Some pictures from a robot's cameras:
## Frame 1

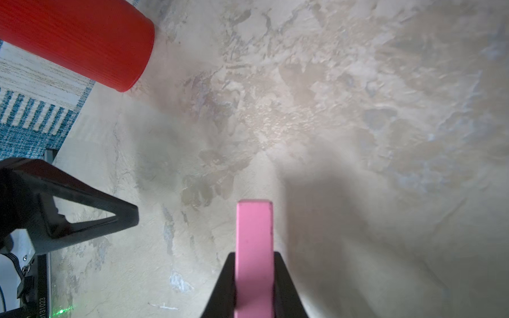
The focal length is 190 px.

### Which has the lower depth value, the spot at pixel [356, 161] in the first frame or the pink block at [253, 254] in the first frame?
The pink block at [253, 254] in the first frame

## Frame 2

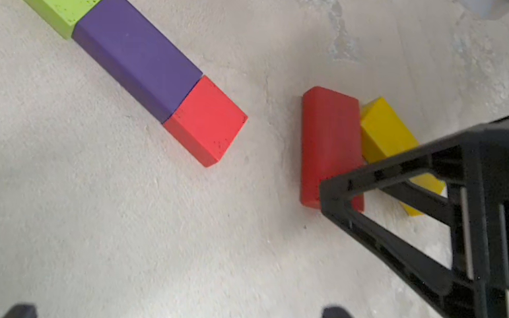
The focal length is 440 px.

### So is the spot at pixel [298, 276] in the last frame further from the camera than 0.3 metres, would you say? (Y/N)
N

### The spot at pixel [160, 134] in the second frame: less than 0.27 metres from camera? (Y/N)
Y

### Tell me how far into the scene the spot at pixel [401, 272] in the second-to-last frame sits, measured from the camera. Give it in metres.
0.086 metres

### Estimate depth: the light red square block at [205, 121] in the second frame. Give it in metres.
0.215 metres

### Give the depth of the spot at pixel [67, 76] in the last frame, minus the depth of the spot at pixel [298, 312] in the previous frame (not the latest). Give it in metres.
0.135 metres

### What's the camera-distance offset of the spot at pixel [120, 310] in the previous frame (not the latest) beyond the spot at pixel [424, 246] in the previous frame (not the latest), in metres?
0.105 metres

